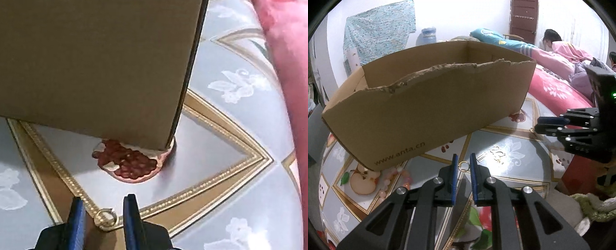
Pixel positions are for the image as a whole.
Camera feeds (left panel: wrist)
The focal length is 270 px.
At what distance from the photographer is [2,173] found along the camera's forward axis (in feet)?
0.461

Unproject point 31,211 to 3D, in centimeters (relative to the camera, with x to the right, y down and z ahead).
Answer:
(-6.3, 4.6, 12.8)

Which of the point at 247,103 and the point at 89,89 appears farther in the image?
the point at 247,103

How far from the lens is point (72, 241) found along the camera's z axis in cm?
7.9

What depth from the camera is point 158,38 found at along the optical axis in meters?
0.113

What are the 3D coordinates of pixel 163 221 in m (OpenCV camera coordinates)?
(0.006, 0.050, 0.136)

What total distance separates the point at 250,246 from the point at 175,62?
10.0cm

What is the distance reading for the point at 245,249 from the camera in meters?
0.126

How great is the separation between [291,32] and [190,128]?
224 millimetres

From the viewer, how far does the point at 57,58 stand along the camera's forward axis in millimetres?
127

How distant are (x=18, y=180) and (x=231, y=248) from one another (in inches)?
4.84

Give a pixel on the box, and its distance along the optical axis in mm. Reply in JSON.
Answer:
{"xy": [31, 34], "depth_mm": 118}

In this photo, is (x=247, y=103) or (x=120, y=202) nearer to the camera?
(x=120, y=202)

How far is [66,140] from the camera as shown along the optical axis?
0.542 feet

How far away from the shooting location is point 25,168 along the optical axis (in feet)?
0.479

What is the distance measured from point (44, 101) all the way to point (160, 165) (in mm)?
80

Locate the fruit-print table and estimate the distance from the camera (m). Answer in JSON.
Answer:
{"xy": [230, 158], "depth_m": 0.168}

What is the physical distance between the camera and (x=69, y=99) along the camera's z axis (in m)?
0.148

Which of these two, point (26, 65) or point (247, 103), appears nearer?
point (26, 65)
